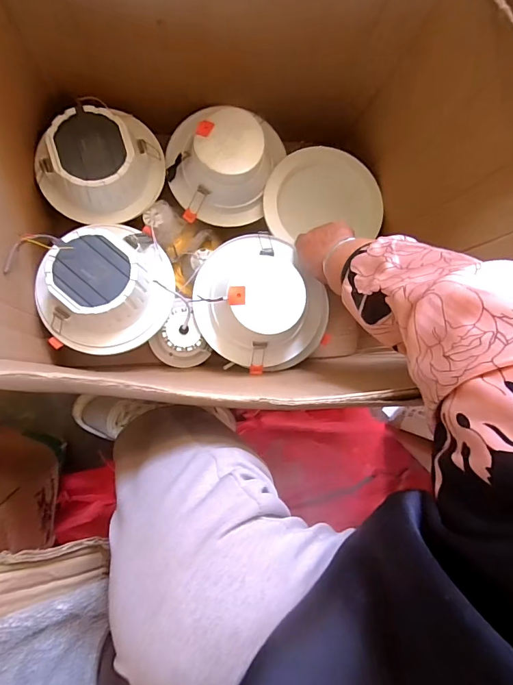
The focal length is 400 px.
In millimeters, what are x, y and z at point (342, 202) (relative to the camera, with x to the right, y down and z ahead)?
(136, -221, 632)

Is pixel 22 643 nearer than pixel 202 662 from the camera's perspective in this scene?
No

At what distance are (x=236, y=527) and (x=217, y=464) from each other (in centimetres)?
5.7

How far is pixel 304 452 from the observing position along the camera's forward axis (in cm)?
68.3

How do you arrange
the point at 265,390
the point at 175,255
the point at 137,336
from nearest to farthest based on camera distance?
the point at 265,390
the point at 137,336
the point at 175,255

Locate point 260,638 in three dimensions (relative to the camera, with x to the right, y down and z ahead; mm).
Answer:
(2, 142, 193)

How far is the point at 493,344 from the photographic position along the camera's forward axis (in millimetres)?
220

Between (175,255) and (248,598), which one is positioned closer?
(248,598)

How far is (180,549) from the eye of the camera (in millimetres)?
213

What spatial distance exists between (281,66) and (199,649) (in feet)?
2.34

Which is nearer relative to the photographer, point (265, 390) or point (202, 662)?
point (202, 662)

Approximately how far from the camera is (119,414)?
58.4 centimetres

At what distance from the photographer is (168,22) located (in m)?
0.55

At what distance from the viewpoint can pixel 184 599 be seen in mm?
196

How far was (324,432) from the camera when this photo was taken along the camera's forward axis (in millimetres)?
684

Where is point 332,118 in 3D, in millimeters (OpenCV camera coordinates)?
(126, -372, 667)

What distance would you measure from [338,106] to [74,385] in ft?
2.01

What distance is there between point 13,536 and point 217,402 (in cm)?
26.9

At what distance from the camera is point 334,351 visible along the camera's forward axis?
0.68m

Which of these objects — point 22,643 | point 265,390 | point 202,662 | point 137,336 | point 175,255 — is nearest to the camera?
point 202,662

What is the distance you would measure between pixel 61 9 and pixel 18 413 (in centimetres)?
53.9

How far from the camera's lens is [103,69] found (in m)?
0.57

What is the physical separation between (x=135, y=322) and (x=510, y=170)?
466 millimetres
